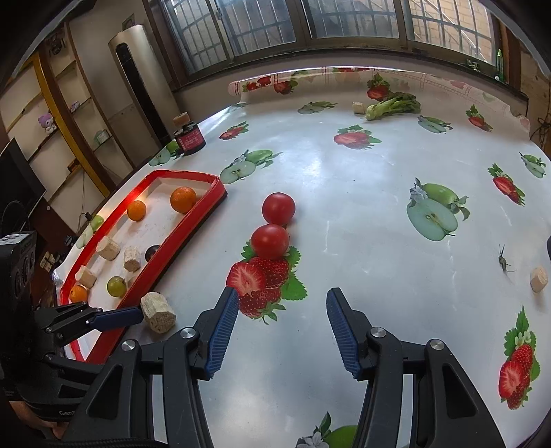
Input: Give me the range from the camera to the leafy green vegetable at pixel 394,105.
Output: 319 millimetres
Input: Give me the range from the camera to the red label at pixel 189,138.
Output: 384 millimetres
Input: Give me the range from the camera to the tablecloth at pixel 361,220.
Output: 196 millimetres
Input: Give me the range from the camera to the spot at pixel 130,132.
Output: 1557 millimetres
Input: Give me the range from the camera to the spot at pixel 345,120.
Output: 345 millimetres
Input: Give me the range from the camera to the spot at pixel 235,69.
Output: 1194 millimetres
